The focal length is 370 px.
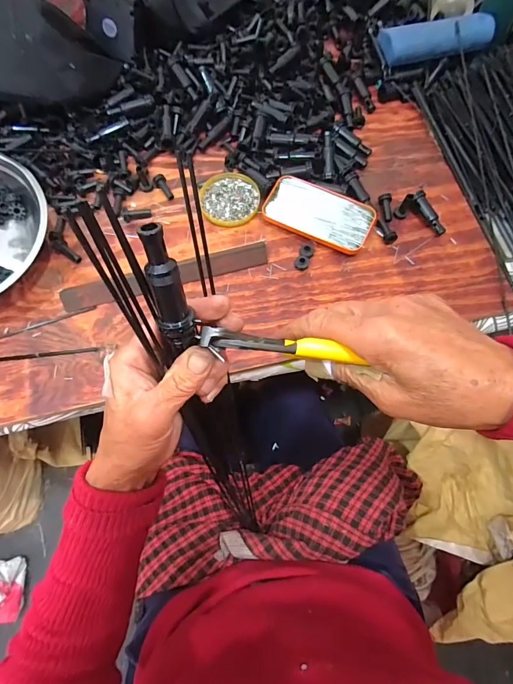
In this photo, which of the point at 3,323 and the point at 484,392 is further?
the point at 3,323

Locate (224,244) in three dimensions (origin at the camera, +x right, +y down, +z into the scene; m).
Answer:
(-0.045, -0.135, 0.507)

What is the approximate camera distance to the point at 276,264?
0.492m

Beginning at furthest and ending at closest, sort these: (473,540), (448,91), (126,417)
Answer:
(473,540), (448,91), (126,417)

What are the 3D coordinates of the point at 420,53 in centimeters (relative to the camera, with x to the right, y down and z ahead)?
(25.3, -44.5, 56.8)

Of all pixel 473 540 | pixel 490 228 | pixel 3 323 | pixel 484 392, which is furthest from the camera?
pixel 473 540

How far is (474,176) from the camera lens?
0.541 m

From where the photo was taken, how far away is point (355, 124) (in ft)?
1.856

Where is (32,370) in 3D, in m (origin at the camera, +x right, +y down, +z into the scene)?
(-0.270, 0.034, 0.444)

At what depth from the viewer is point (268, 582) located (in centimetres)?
41.9

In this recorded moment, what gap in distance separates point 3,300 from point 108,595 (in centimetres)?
38.0

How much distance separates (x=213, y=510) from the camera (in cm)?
51.8

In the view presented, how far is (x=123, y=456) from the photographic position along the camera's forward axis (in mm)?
246

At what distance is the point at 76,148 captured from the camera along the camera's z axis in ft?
1.762

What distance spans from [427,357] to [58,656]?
0.331 metres

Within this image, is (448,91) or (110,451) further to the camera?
(448,91)

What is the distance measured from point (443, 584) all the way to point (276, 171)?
0.835m

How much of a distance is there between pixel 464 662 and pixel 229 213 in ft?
4.098

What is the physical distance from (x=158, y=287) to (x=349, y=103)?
1.754 feet

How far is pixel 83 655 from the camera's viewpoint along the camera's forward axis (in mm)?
275

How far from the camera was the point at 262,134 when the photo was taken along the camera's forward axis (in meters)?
0.534

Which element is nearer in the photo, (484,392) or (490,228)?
(484,392)

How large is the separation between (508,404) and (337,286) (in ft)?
1.020
